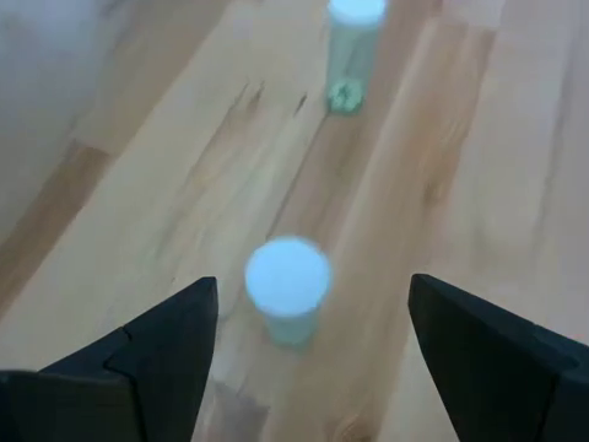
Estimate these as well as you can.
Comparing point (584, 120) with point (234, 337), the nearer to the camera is point (234, 337).
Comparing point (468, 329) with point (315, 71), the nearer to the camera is point (468, 329).
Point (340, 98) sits 23 centimeters from the camera.
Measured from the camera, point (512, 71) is 25 centimeters away.
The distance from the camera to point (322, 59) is 25 centimeters.
